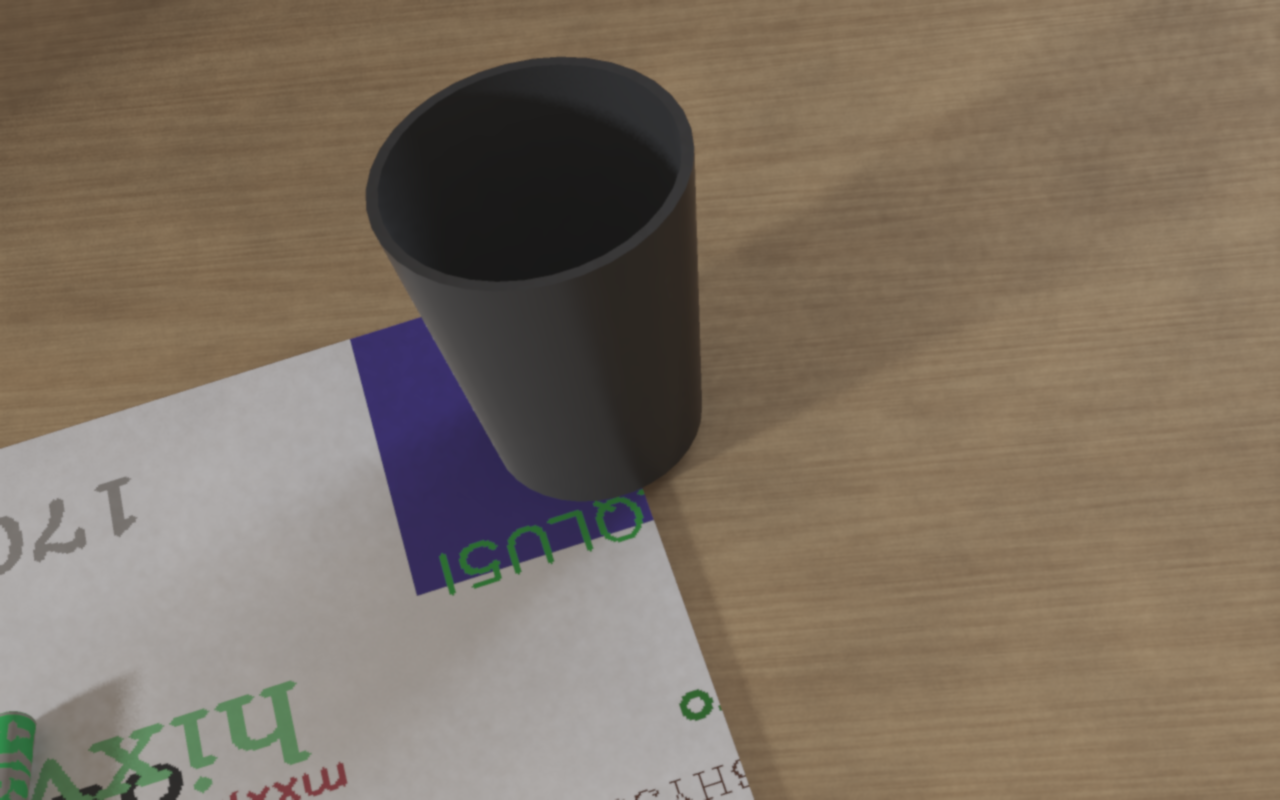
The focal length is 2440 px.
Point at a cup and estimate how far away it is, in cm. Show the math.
Location: (543, 205)
Edge pixels: (527, 60), (539, 492)
Apparent size = √((539 - 527)² + (492 - 60)²) = 432 px
Physical size ≈ 11.1 cm
Depth = focal length × physical size / apparent size = 2440 × 11.1 / 432 = 62.7 cm
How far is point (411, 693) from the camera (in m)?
0.602
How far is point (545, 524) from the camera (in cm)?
63.0
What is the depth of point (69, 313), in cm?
71.7
